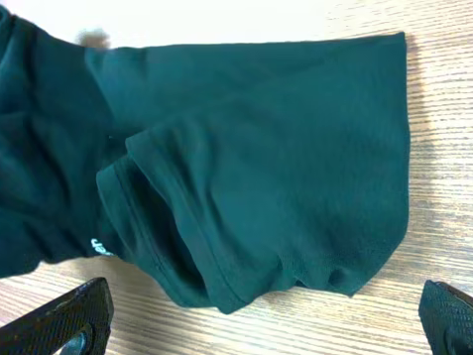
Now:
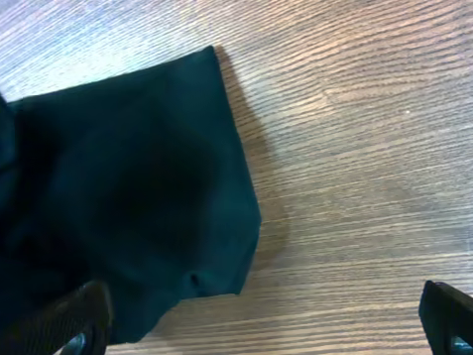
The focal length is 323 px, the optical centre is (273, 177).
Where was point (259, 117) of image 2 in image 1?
[434, 120]
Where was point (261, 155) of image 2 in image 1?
[421, 160]
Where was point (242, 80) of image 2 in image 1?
[426, 76]
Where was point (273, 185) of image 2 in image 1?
[426, 195]
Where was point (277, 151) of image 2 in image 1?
[443, 160]
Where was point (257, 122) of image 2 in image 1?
[429, 124]
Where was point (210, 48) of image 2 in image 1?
[402, 34]
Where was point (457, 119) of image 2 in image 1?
out of view
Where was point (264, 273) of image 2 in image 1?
[384, 282]
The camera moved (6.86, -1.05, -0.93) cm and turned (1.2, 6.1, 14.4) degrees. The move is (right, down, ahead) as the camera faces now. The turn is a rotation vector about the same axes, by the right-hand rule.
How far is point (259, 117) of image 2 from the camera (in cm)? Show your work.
In image 1: (434, 120)
Lens distortion: small
Without the rotation = (434, 120) rotated by (-1.2, -6.1, -14.4) degrees = (376, 97)
Shift in x = 376 - 259 = 117 px
Pixels from centre = 376 - 273 = 103 px
Depth = (focal length * move right - pixels from centre * move ahead) / shift = (323 * 6.86 - 103 * (-0.93)) / 117 = (2215.78 - (-95.79)) / 117 = 2311.57 / 117 = 19.8 cm
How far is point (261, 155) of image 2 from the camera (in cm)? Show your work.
In image 1: (421, 160)
Lens distortion: small
Without the rotation = (421, 160) rotated by (-1.2, -6.1, -14.4) degrees = (374, 137)
Shift in x = 374 - 261 = 113 px
Pixels from centre = 374 - 273 = 101 px
Depth = (focal length * move right - pixels from centre * move ahead) / shift = (323 * 6.86 - 101 * (-0.93)) / 113 = (2215.78 - (-93.93)) / 113 = 2309.71 / 113 = 20.4 cm
